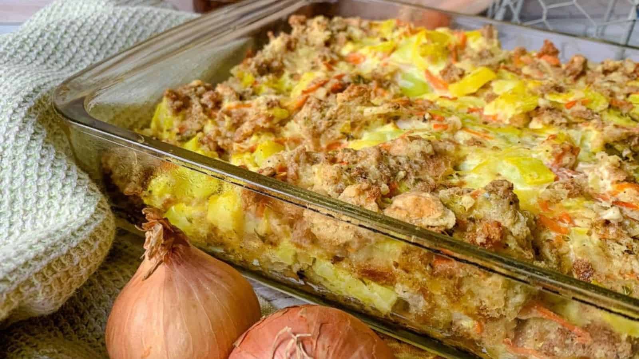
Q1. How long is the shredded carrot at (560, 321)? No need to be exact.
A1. 3 cm

